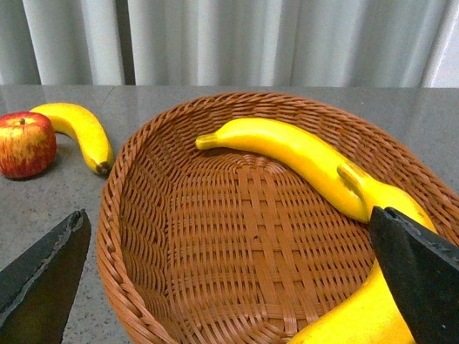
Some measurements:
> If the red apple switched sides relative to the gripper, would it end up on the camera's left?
no
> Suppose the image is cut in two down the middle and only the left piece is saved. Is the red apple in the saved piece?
yes
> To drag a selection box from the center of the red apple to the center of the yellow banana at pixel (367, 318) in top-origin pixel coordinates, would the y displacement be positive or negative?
positive
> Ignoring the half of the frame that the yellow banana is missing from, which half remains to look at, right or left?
right
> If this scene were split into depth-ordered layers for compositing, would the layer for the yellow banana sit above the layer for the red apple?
yes
